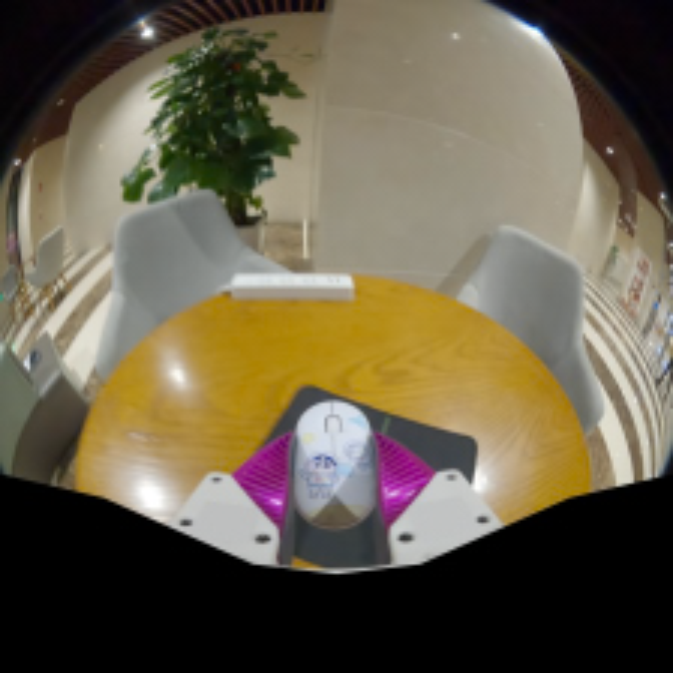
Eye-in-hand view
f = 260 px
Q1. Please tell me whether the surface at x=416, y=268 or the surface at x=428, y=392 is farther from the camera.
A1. The surface at x=416, y=268 is more distant.

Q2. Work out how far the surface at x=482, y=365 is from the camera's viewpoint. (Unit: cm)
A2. 39.0 cm, roughly.

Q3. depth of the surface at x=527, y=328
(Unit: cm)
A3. Looks like 86.2 cm.

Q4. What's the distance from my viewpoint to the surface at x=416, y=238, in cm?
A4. That's 94.2 cm.

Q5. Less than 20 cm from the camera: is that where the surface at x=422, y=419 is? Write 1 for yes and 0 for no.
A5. 0

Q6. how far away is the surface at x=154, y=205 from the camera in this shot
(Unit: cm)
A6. Approximately 74.6 cm.

